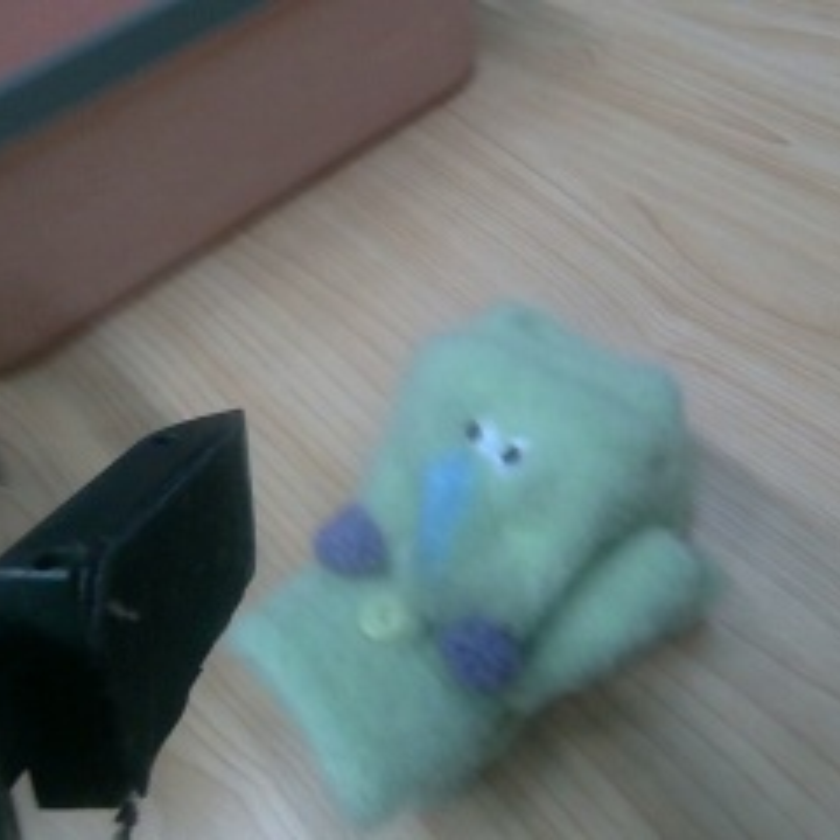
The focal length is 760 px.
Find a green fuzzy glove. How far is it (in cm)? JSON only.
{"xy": [505, 572], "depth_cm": 15.9}
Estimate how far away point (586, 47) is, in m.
0.330
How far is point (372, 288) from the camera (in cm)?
26.7
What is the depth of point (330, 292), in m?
0.269
